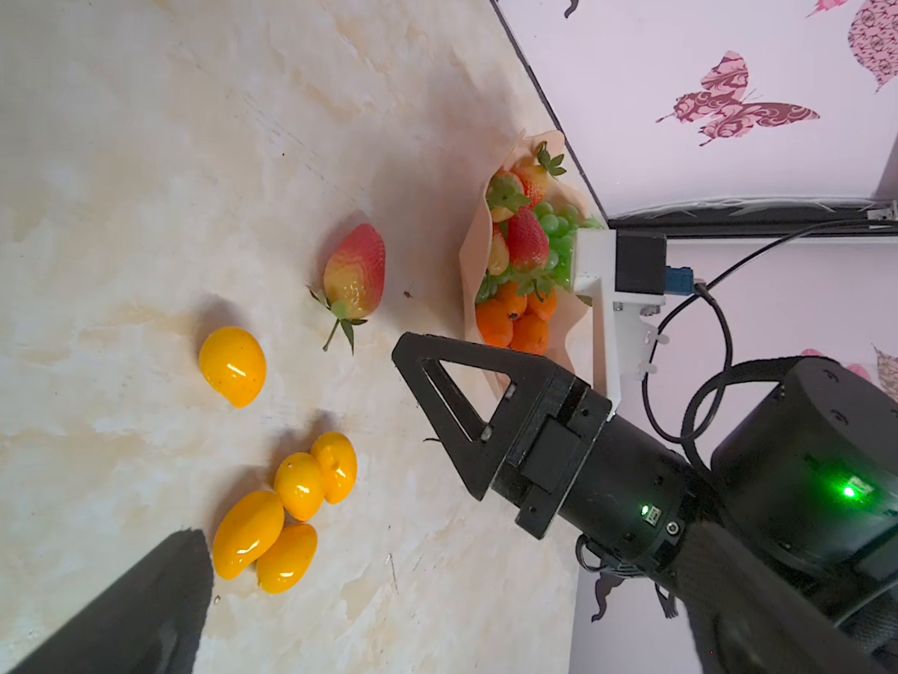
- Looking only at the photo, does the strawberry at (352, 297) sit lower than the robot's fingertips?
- No.
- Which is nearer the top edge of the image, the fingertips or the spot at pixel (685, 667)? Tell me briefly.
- The fingertips are closer to the top edge than the spot at pixel (685, 667).
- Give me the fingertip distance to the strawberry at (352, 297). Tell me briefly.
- My estimate: 8.3 inches.
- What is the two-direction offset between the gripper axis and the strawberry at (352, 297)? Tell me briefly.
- You'd move 2.0 inches to the left and 2.2 inches down.
